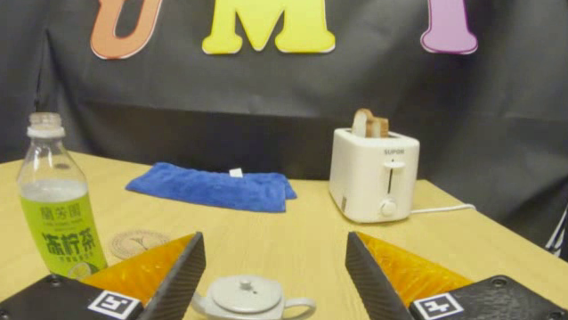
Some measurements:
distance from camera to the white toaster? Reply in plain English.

It's roughly 461mm from the lens.

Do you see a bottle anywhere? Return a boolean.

True

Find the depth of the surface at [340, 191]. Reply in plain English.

The depth is 550mm.

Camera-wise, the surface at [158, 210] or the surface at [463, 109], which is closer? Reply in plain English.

The surface at [158, 210].

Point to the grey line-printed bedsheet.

I don't see any grey line-printed bedsheet in this image.

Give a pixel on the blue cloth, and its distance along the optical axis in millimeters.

[210, 188], 596mm

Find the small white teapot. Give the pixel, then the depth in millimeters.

[251, 309], 176mm

